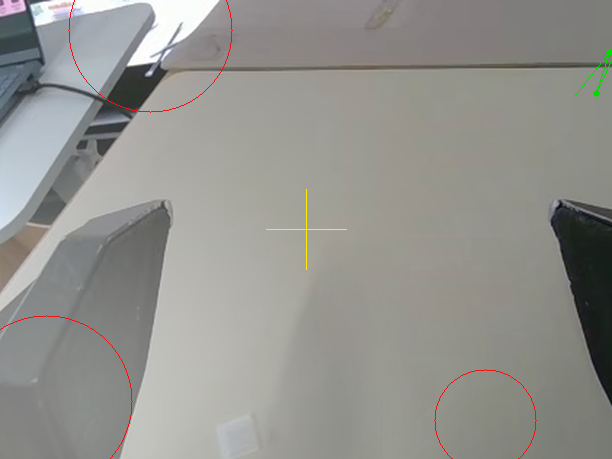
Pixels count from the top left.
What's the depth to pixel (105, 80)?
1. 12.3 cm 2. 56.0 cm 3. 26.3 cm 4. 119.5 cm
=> 2.
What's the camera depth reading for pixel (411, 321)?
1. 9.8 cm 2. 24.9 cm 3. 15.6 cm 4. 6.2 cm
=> 3.
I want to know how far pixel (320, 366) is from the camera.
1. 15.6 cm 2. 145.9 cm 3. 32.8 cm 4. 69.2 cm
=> 1.
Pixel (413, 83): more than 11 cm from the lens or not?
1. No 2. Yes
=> 2.
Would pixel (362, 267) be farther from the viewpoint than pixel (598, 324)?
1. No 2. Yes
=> 2.
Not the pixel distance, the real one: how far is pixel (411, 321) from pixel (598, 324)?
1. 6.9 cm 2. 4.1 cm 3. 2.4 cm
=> 1.
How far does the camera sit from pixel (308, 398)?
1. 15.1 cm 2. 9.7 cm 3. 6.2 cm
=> 1.
